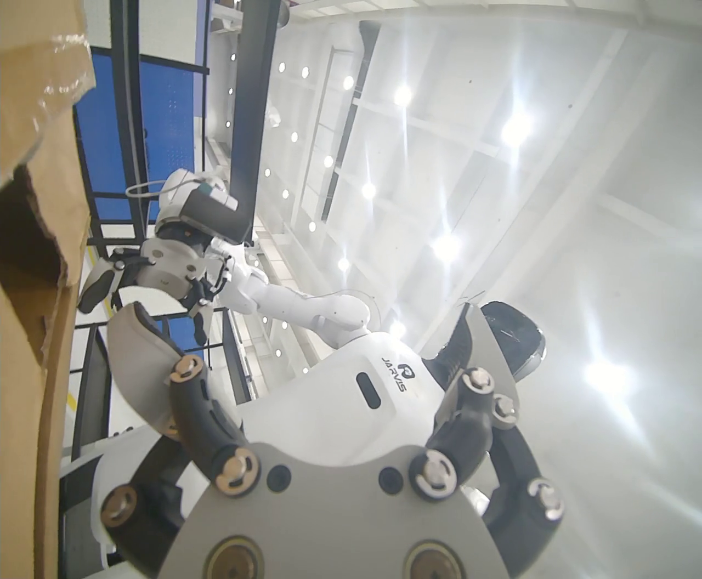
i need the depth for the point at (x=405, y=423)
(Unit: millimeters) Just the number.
412
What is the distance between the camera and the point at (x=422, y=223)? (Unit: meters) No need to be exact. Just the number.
3.62
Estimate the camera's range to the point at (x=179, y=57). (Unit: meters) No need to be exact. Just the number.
2.03
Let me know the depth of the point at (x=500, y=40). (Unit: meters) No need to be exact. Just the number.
2.48
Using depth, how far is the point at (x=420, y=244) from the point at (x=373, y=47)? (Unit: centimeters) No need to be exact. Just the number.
304
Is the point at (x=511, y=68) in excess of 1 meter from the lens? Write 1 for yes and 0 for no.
1
